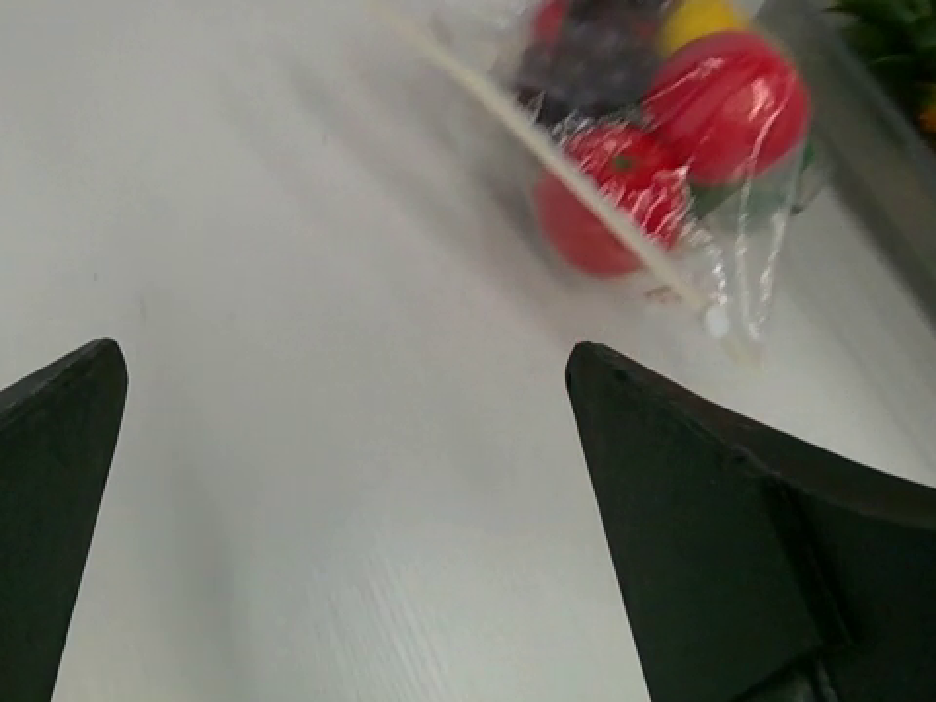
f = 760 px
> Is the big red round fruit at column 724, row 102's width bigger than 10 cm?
no
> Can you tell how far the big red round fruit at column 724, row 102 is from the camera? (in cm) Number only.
37.5
